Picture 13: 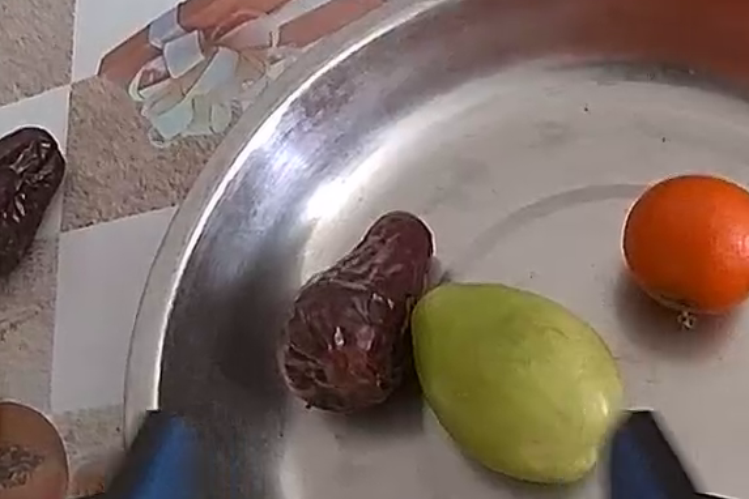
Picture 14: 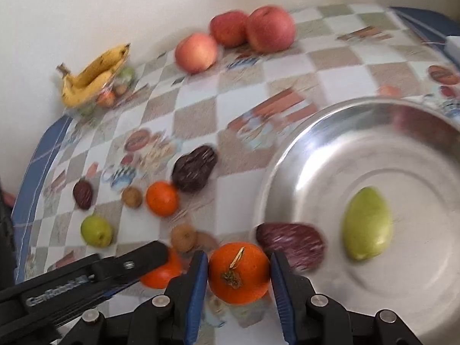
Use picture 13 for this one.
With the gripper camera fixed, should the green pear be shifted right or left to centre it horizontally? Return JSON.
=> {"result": "left"}
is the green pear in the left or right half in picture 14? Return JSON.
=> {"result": "right"}
